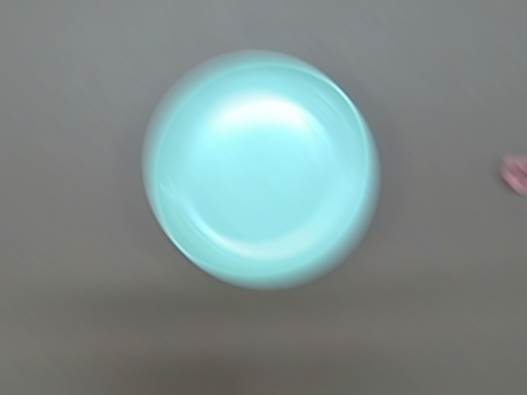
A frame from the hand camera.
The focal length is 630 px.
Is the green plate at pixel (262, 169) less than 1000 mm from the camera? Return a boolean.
true
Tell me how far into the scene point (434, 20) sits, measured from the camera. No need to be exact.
569 mm
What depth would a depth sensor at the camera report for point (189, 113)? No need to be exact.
554 mm
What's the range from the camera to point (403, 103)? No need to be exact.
574 mm
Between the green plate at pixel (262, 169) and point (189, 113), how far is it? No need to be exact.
82 mm
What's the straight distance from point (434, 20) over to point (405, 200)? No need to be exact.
162 mm
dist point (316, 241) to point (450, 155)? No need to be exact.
144 mm
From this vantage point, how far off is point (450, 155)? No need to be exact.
579 mm
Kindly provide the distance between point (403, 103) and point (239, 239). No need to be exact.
192 mm
